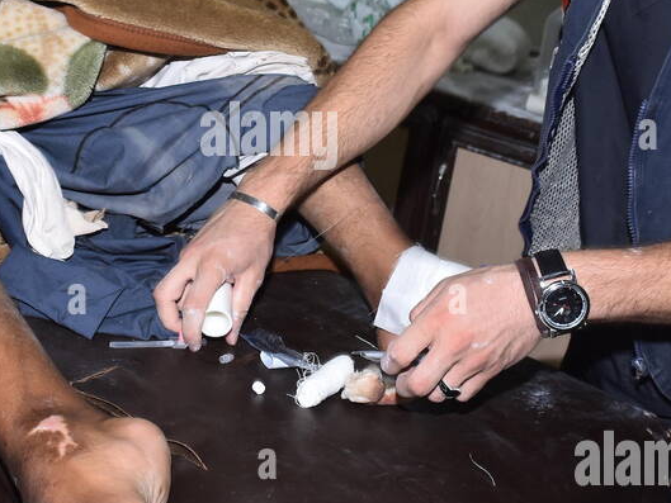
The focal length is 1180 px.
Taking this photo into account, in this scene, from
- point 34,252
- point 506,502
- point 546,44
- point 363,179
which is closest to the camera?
point 506,502

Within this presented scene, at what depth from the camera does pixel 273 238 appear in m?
1.61

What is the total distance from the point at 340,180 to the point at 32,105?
49 centimetres

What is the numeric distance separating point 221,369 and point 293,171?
32 cm

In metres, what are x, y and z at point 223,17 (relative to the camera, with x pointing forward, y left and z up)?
(1.92, 0.18, 0.39)

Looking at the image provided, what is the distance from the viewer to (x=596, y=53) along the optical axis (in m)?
1.69

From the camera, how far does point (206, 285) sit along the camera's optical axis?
151cm

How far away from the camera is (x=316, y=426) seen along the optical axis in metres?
1.39

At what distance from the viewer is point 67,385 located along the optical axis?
132cm

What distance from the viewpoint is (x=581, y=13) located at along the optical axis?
1.64 m

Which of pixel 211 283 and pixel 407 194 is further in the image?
pixel 407 194

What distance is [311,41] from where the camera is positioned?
2.05 meters

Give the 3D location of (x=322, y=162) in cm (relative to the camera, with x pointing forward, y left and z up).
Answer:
(169, 2, 13)

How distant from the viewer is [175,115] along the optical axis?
178cm

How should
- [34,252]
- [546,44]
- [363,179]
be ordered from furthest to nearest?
[546,44] > [363,179] > [34,252]

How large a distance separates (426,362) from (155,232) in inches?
23.9

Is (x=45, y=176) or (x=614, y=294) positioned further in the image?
(x=45, y=176)

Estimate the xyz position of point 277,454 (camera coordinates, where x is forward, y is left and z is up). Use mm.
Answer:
(1323, 66, -225)

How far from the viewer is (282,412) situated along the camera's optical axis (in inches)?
55.7

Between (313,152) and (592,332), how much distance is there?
0.51 m

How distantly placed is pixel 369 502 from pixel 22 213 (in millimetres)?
673

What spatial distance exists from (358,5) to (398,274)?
1554mm

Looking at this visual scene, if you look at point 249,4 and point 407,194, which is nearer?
point 249,4
